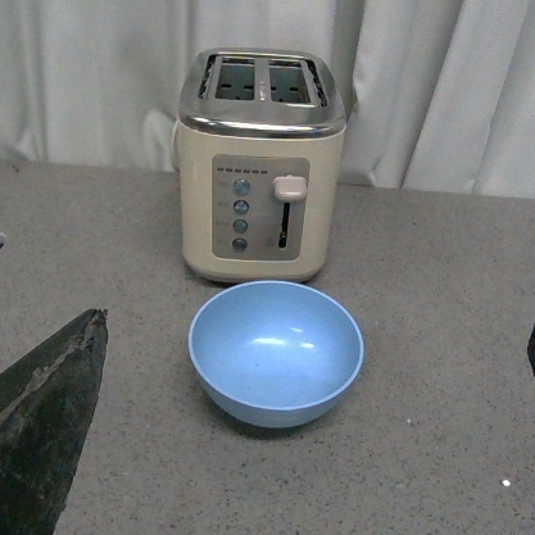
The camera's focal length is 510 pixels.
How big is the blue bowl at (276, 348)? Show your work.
Real span ≈ 12.8 cm
Edges: (190, 354), (362, 354)
Span in the image = 362 - 190 = 172 px
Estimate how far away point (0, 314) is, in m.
0.473
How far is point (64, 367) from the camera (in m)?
0.081
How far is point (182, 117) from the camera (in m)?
0.432
